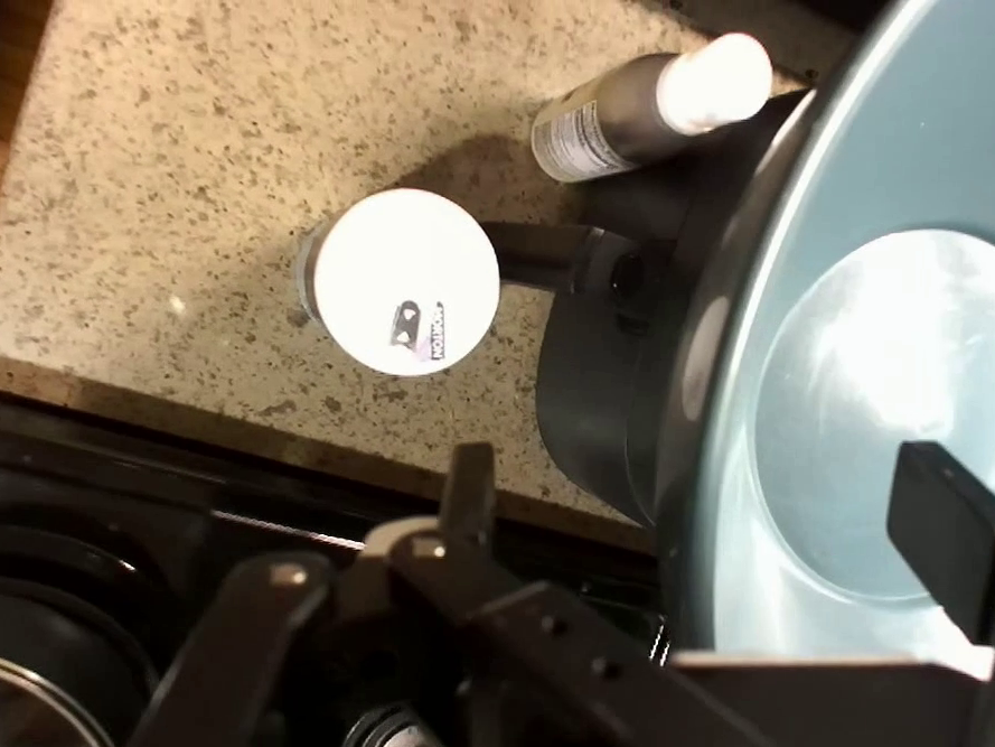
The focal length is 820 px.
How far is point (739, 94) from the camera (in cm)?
34.3
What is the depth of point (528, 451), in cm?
55.5
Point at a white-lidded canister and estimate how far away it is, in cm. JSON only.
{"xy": [396, 264], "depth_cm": 37.2}
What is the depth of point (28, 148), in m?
0.437
